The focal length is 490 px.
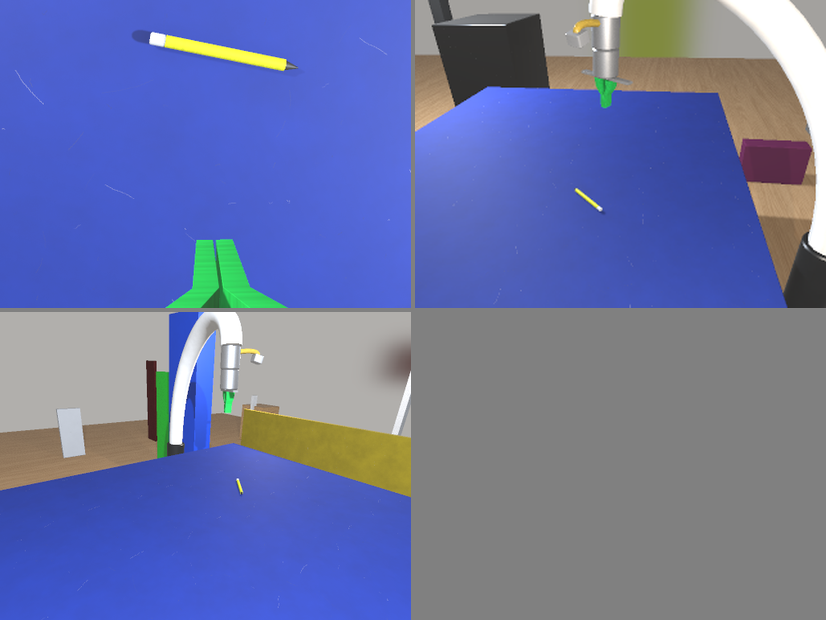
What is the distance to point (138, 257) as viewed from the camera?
44.0cm

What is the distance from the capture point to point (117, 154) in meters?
0.41

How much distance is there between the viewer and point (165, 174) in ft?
1.38

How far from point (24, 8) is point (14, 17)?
1.1 cm

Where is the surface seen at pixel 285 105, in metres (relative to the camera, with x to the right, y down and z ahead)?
(0.068, -0.041, 0.413)

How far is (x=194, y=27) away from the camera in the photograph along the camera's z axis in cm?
38.8

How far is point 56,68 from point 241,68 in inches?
5.89

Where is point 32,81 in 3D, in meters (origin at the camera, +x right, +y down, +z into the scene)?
(-0.140, -0.058, 0.388)

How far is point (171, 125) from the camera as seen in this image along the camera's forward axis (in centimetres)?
40.8

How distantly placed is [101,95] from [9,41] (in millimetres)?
82

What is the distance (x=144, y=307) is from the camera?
0.45 metres

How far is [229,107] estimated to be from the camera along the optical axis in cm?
40.9

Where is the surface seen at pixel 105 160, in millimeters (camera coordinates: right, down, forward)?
(-86, 5, 412)

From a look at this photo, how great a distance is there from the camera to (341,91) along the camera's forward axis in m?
0.41

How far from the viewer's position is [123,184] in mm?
419

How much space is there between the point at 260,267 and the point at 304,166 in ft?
0.34
